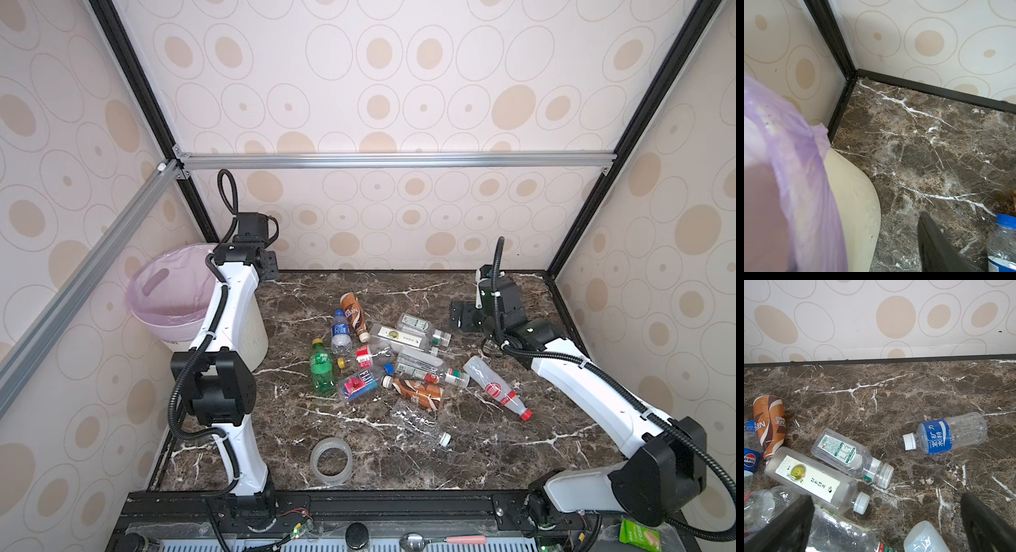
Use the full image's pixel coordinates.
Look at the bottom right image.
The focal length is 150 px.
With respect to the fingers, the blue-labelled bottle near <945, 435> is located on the right.
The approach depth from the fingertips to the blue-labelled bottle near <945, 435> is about 17.6 cm.
